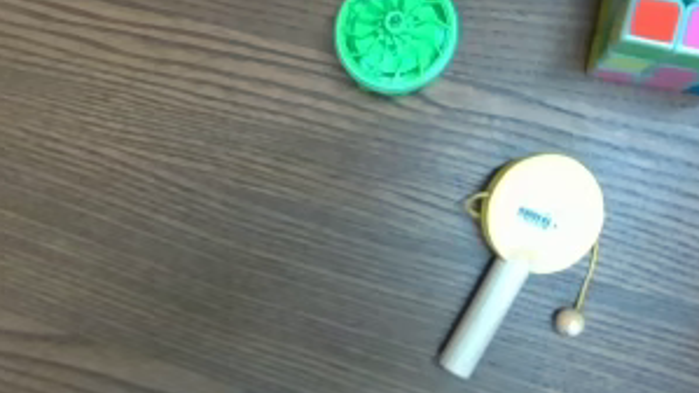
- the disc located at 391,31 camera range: 33.2 cm.
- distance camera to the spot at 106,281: 35.5 cm.
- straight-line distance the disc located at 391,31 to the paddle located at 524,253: 10.9 cm.
